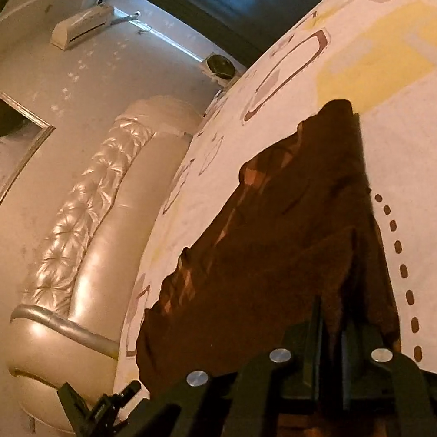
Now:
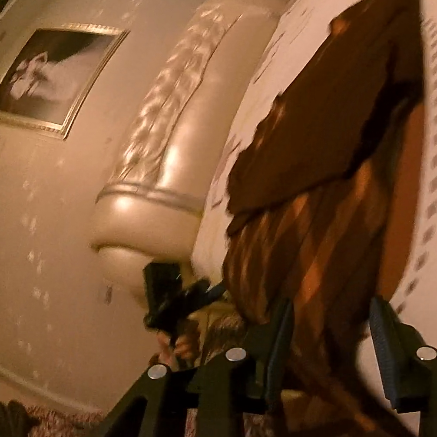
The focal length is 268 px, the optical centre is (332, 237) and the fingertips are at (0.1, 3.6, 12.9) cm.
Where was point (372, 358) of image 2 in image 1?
out of view
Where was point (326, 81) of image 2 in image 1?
[239, 260]
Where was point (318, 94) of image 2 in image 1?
[230, 278]
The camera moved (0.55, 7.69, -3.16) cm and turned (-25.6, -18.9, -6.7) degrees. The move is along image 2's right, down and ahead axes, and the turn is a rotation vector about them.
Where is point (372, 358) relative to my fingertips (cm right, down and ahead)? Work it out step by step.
Match in image 1: out of view, so can't triangulate
Depth by eye: about 12.3 cm
Right of the camera: about 2.0 cm
Down from the camera: about 6.1 cm
From the fingertips = (right, down, depth) - fingertips = (2.0, 6.1, 12.3) - (0.1, 3.6, 12.9) = (1.9, 2.5, -0.6) cm
Would closing now pinch that exact spot? no
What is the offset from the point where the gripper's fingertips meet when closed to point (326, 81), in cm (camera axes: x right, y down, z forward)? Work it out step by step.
Match in image 1: (239, 260)
Lens distortion: too large to triangulate
Depth by eye: about 23.8 cm
Right of the camera: about -0.5 cm
Down from the camera: about -15.8 cm
From the fingertips = (right, down, depth) - fingertips = (-0.5, -15.8, 23.8) - (0.1, 3.6, 12.9) = (-0.6, -19.4, 10.9) cm
Would closing now pinch that exact spot? no
